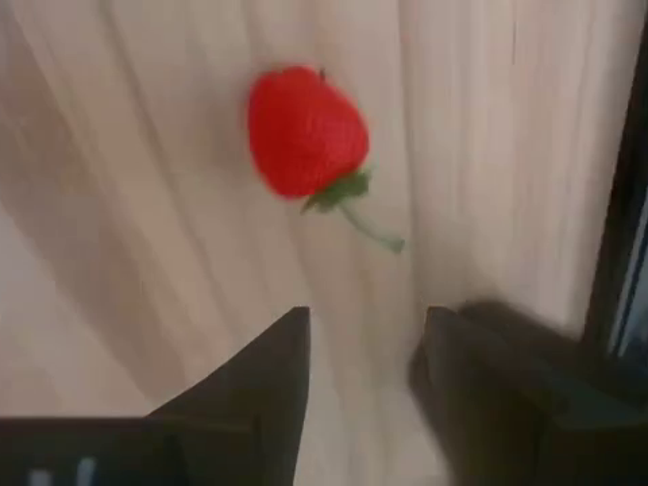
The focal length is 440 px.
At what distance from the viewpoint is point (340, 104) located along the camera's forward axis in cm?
13.8

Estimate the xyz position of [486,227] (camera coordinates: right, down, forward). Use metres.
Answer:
(0.088, -0.008, 0.233)

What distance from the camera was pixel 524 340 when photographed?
7.75 inches

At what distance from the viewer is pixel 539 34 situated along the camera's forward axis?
18.7cm

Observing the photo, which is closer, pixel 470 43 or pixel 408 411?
pixel 470 43

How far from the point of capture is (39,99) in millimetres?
129

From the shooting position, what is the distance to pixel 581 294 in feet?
1.013

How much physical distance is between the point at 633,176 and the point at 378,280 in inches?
6.42

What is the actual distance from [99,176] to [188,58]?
0.048 m

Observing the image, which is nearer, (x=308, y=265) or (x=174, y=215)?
(x=174, y=215)

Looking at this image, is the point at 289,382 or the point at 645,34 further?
the point at 645,34

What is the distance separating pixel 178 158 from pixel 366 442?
0.225 m

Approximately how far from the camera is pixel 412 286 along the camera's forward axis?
9.13 inches

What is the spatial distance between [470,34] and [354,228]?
93 mm

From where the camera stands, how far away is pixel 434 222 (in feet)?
0.709

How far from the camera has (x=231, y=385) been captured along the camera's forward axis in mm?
65

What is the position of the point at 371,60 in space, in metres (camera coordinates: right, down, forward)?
(0.018, -0.069, 0.163)

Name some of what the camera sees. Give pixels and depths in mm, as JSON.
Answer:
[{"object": "red strawberry", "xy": [307, 132], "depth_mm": 132}]
